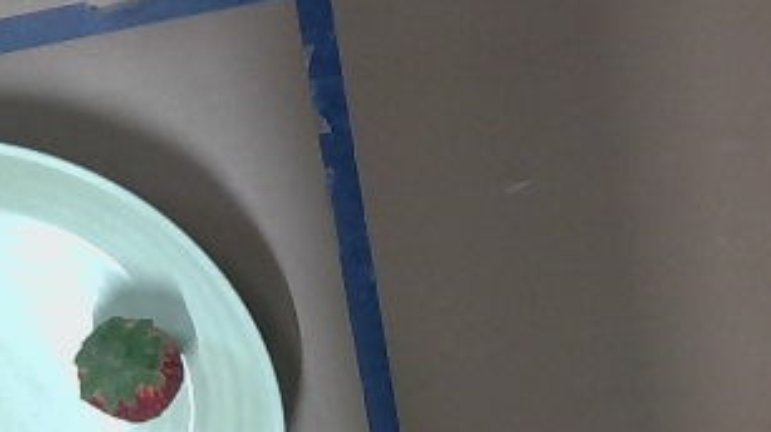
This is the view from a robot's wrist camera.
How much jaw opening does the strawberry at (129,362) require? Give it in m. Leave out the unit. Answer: 0.030
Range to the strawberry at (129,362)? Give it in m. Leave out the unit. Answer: 0.340
